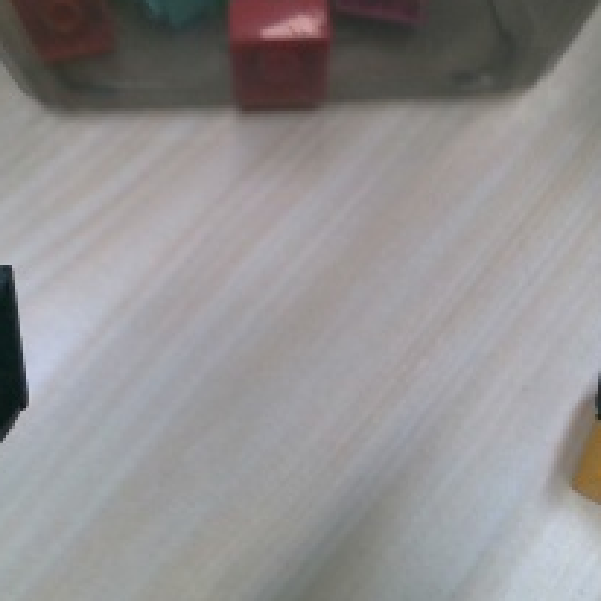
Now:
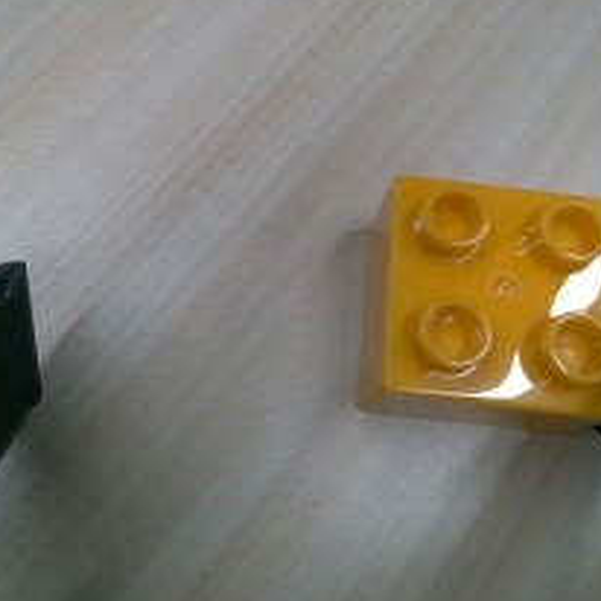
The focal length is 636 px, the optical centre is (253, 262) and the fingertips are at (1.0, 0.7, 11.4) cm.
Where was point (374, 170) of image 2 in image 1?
[534, 347]
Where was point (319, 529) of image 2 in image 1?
[529, 569]
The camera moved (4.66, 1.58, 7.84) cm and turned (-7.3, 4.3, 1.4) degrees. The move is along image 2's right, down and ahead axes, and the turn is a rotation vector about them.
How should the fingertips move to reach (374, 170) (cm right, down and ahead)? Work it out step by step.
Match in image 1: (534, 347)
Lens distortion: small
Corrected for the turn = (534, 347) rotated by (7.3, -4.3, -1.4) degrees = (478, 258)
Parallax in x = 478 - 374 = 104 px
Pixels from centre = 478 - 253 = 225 px
Depth = (focal length · move right - pixels from centre · move ahead) / parallax = (636 · 4.66 - 225 · 7.84) / 104 = (2963.76 - 1764) / 104 = 1199.76 / 104 = 11.5 cm
Right of the camera = (x - centre x) · depth / focal length = (374 - 253) · 11.5 / 636 = 2.2 cm
Down from the camera = (y - centre y) · depth / focal length = (170 - 262) · 11.5 / 636 = -1.7 cm
Offset = (right, down, depth) - fingertips = (2.2, -1.7, 11.5) - (1.0, 0.7, 11.4) = (1.2, -2.4, 0.1) cm
Would closing now pinch that exact spot? no
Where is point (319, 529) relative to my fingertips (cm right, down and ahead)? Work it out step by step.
Match in image 1: (529, 569)
Lens distortion: small
Corrected for the turn = (529, 569) rotated by (7.3, -4.3, -1.4) degrees = (468, 462)
Parallax in x = 468 - 319 = 149 px
Pixels from centre = 468 - 253 = 215 px
Depth = (focal length · move right - pixels from centre · move ahead) / parallax = (636 · 4.66 - 215 · 7.84) / 149 = (2963.76 - 1685.6) / 149 = 1278.16 / 149 = 8.6 cm
Right of the camera = (x - centre x) · depth / focal length = (319 - 253) · 8.6 / 636 = 0.9 cm
Down from the camera = (y - centre y) · depth / focal length = (529 - 262) · 8.6 / 636 = 3.6 cm
Offset = (right, down, depth) - fingertips = (0.9, 3.6, 8.6) - (1.0, 0.7, 11.4) = (-0.1, 2.9, -2.8) cm
Would closing now pinch that exact spot? no
